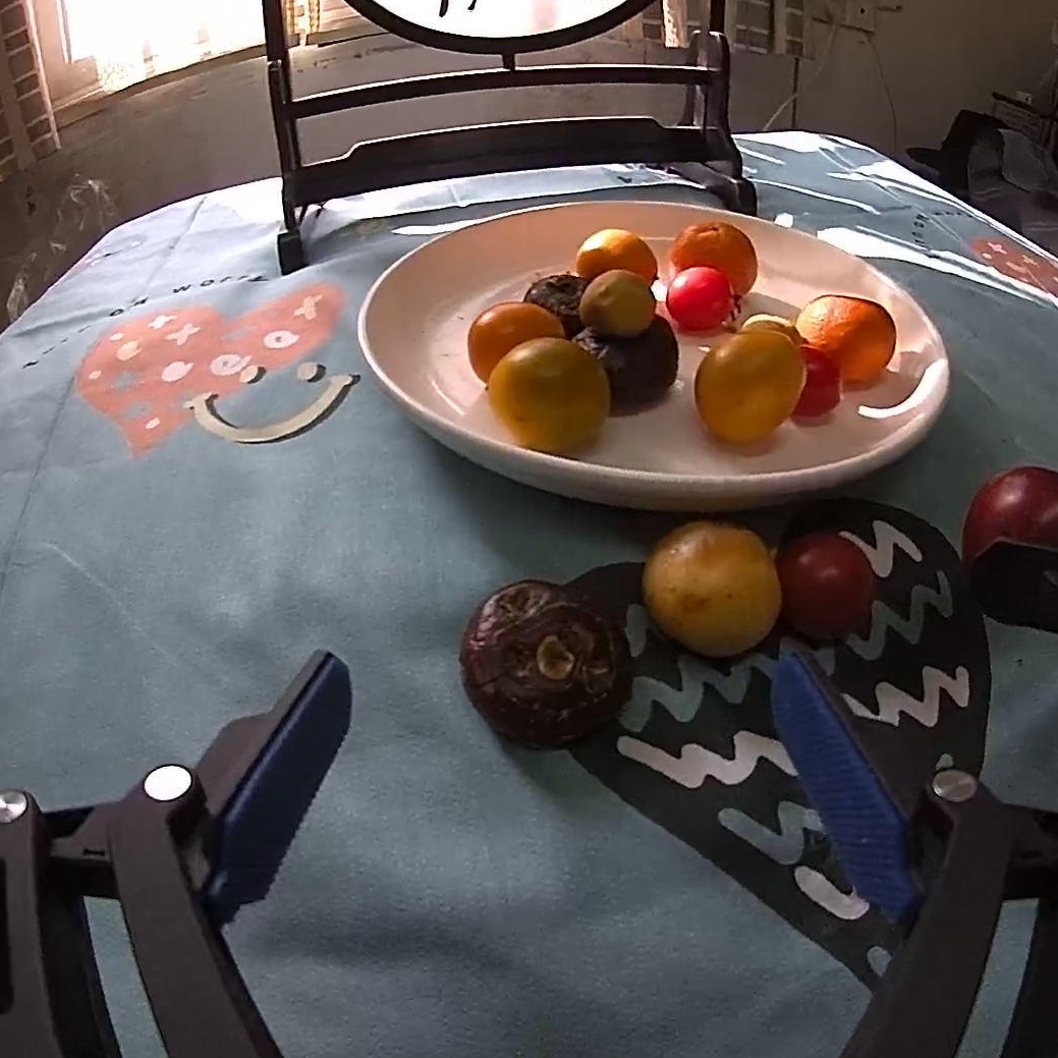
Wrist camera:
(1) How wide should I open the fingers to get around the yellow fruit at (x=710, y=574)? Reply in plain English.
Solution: Side to side, the width of the yellow fruit at (x=710, y=574) is about 3.6 cm.
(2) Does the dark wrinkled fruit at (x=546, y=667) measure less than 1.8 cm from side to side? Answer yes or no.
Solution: No.
